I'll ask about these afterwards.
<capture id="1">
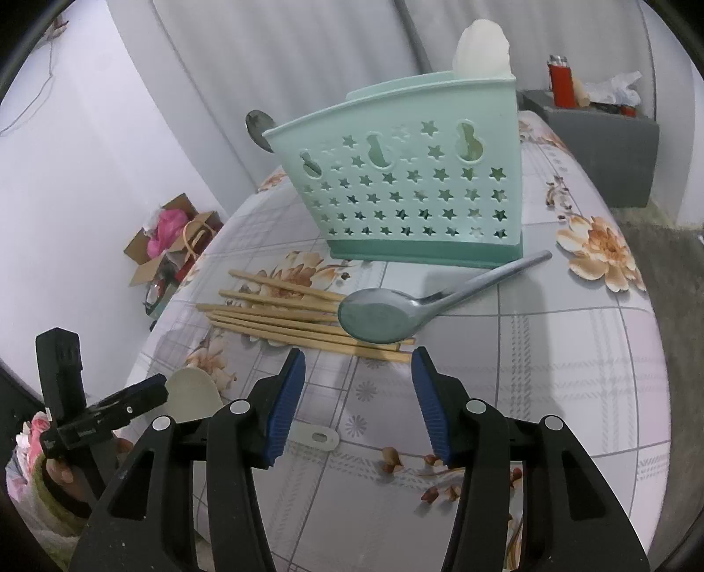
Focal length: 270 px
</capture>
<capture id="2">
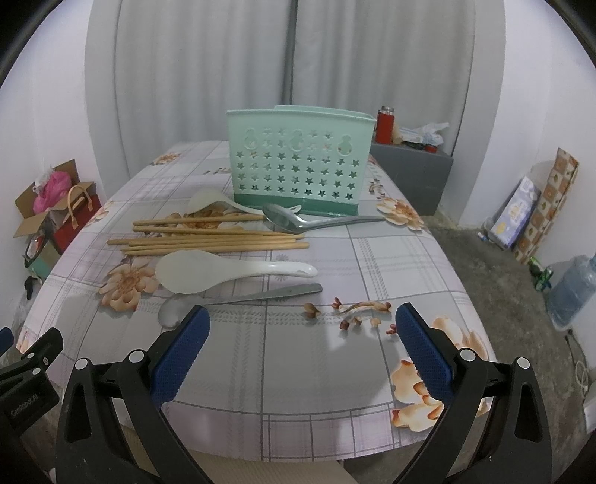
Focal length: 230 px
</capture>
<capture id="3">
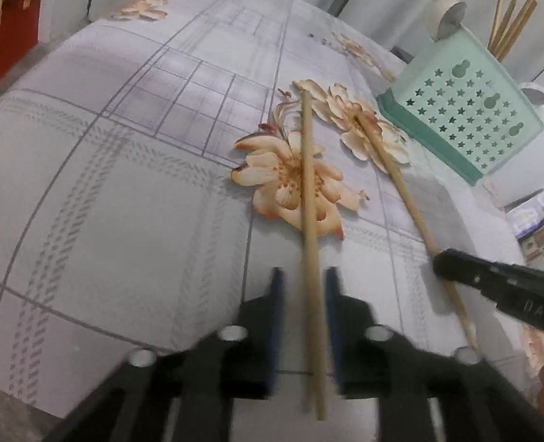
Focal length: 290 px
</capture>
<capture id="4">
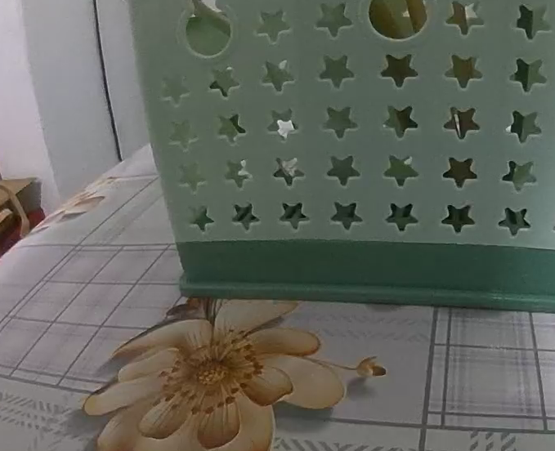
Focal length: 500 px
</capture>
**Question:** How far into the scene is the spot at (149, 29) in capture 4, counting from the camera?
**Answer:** 6.7 in

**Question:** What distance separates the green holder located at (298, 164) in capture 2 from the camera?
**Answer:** 10.9 in

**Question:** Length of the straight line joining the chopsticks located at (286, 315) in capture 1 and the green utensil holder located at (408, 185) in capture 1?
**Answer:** 6.1 in

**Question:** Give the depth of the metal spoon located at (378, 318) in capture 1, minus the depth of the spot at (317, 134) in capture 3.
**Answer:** -1.6 in

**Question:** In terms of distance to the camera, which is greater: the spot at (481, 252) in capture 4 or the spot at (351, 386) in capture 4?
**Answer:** The spot at (481, 252) in capture 4

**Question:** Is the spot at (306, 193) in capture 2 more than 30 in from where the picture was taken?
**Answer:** No

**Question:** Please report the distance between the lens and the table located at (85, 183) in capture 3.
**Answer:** 4.5 in

